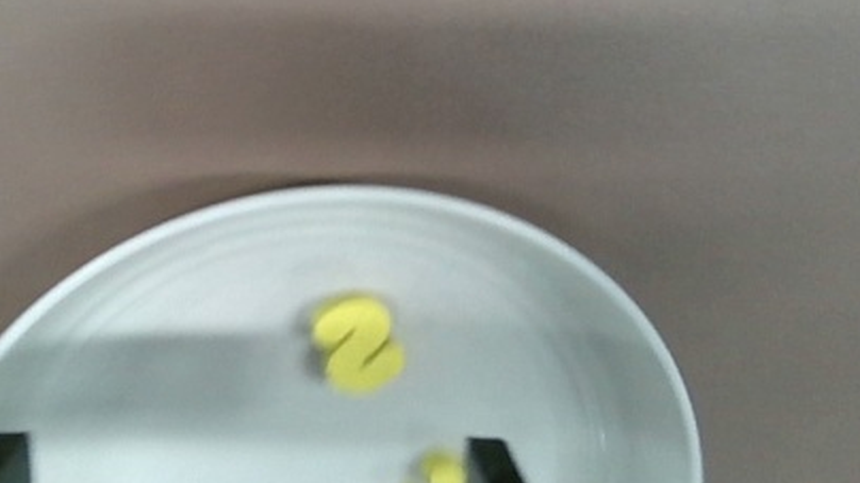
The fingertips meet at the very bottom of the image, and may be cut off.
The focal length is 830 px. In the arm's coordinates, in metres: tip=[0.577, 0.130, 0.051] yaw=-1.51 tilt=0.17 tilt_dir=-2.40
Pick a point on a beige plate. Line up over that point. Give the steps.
Beige plate: pixel (560, 311)
Going straight down, the gripper lands at: (243, 346)
Gap right in the picture: about 0.083 m
Gap up in the picture: about 0.008 m
Picture right, in the arm's axes = (cos(yaw), sin(yaw)) = (cos(-1.51), sin(-1.51)) = (0.061, -0.998)
Picture up, in the arm's axes = (-sin(yaw), cos(yaw)) = (0.998, 0.061)
Move = gap right * picture right + gap up * picture up = 0.083 * (0.061, -0.998) + 0.008 * (0.998, 0.061) = (0.013, -0.082) m
New position = tip + move = (0.577, 0.130) + (0.013, -0.082) = (0.590, 0.048) m
Length of the move = sqrt(0.013^2 + (-0.082)^2) = 0.083 m
Lined up to begin with (within 0.02 m)? 0.083 >= 0.02, so no
